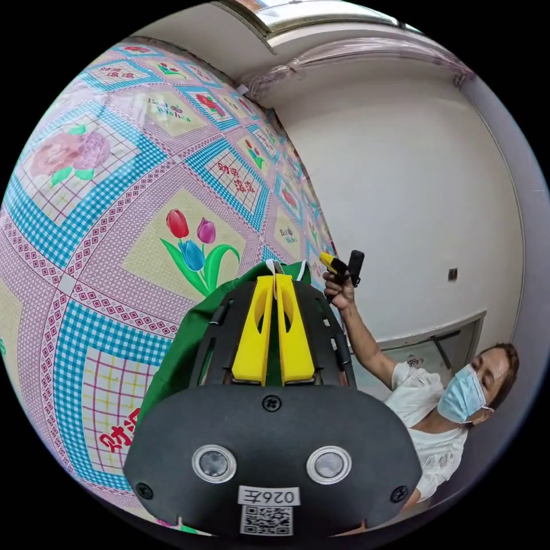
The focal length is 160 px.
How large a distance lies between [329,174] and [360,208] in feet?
1.317

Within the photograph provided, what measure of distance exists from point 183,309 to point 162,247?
0.322 feet

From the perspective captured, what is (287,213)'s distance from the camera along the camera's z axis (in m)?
0.694

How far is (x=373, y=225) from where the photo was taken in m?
1.145

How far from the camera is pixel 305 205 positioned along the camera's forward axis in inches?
40.56

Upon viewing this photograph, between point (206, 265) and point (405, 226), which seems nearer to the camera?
point (206, 265)

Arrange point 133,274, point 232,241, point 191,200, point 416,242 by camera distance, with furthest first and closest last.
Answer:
point 416,242, point 232,241, point 191,200, point 133,274

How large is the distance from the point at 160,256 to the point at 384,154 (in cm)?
158.5

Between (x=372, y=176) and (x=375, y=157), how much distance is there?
0.182 m

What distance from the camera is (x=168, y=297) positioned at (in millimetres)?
196

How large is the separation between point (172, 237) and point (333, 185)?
1.382 metres

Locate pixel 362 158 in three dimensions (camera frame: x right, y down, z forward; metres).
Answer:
(0.709, -0.993, 0.987)

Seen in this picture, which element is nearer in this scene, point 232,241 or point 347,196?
point 232,241

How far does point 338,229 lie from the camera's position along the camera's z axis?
4.279 ft

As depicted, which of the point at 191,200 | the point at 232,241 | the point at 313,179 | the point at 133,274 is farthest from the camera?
the point at 313,179

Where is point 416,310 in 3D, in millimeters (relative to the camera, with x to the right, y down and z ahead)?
(1278, 287, 1124)

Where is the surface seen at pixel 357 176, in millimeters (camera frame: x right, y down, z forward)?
(663, -844, 1070)

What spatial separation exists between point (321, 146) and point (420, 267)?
1.349 metres

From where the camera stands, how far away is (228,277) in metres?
0.308

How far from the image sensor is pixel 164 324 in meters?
0.181

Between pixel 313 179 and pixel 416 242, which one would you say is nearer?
pixel 416 242

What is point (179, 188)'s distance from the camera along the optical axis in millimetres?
241

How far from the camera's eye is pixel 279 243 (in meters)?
0.544
